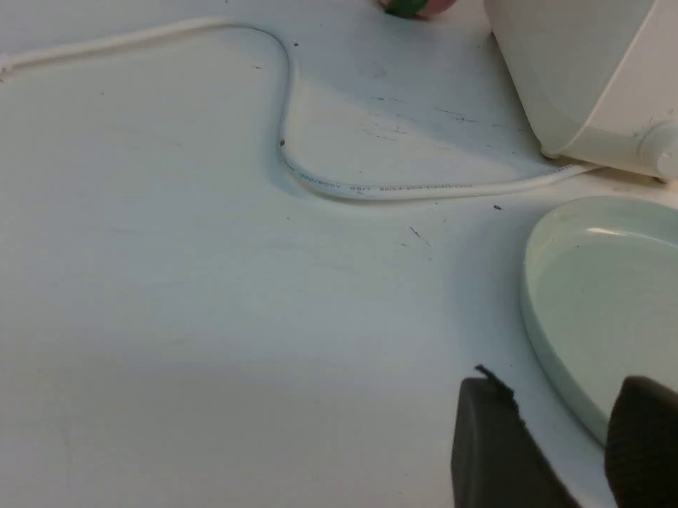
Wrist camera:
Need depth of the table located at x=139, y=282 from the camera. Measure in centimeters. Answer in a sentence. Seen from the camera, the table located at x=139, y=282 lies at a depth of 23.7 centimeters.
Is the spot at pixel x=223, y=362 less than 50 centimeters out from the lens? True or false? True
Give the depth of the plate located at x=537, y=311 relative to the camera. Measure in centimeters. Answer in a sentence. From where the picture was taken, the plate located at x=537, y=311 is about 28.4 centimeters away.
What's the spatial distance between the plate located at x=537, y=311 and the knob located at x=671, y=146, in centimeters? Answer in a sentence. Measured in 3D, the distance from the plate located at x=537, y=311 to the knob located at x=671, y=146 is 14.7 centimeters.
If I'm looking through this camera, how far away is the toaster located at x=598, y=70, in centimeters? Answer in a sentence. The toaster located at x=598, y=70 lies at roughly 35.3 centimeters from the camera.
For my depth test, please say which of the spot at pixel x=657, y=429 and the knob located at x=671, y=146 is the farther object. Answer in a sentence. In this photo, of the spot at pixel x=657, y=429 and the knob located at x=671, y=146, the more distant one is the knob located at x=671, y=146.
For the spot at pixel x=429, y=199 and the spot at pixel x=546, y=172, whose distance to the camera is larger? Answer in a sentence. Of the spot at pixel x=429, y=199 and the spot at pixel x=546, y=172, the more remote from the camera is the spot at pixel x=546, y=172.
